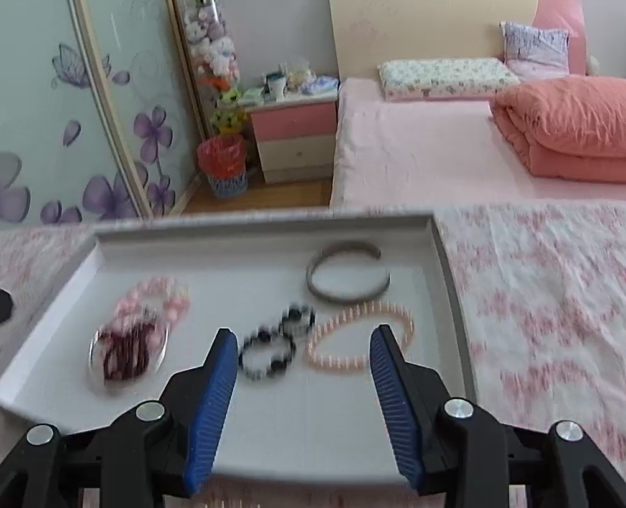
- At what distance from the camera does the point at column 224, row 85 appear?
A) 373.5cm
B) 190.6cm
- B
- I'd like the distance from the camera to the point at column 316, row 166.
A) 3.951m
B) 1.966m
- B
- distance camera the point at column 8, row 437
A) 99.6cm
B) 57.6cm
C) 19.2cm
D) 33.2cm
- C
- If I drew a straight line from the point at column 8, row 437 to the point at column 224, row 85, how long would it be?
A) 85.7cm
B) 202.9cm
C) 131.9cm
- B
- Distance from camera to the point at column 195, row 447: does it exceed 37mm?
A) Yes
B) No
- A
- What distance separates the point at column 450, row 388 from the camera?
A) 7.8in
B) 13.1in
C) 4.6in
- A
